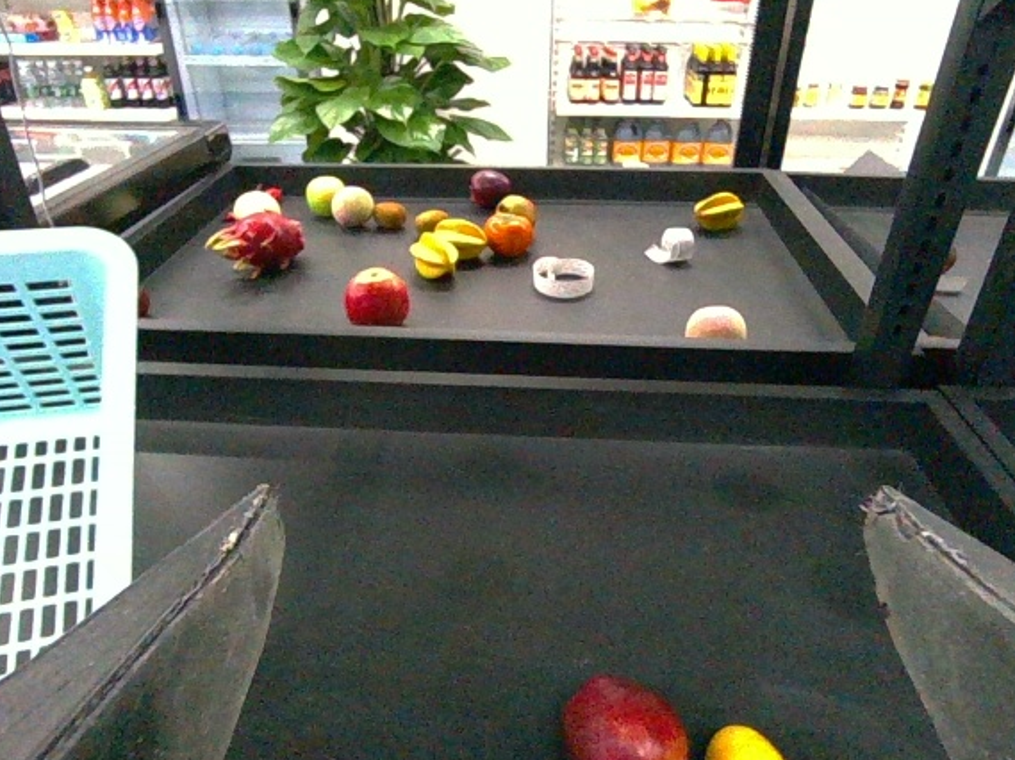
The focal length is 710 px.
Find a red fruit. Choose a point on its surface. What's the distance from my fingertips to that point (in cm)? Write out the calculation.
Where the fingertips would meet: pixel (556, 503), depth ≈ 10.0 cm
Red fruit: pixel (623, 723), depth ≈ 47.6 cm
Forward = object depth - fingertip depth = 47.6 - 10.0 = 37.6 cm
Right of the fingertips ≈ 7.5 cm
Down from the fingertips ≈ 23.4 cm
Distance = √(forward² + right² + down²) = √(37.6² + 7.5² + 23.4²) = 44.9 cm
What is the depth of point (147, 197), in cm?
124.9
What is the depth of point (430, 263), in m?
1.133
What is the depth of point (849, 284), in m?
1.012
